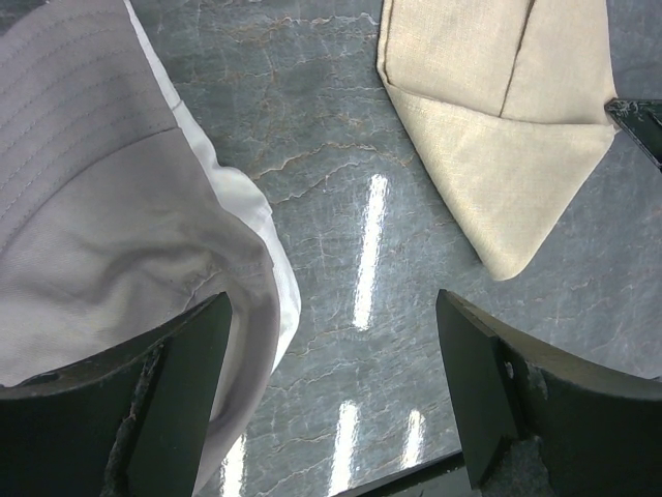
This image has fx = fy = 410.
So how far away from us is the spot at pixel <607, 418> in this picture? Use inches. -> 2.2 inches
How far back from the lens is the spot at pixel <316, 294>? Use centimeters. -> 29.4 centimeters
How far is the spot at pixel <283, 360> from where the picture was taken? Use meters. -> 0.294 meters
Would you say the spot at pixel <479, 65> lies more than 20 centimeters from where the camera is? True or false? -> true
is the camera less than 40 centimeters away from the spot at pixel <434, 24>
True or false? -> true
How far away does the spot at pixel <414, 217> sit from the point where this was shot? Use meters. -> 0.323 meters
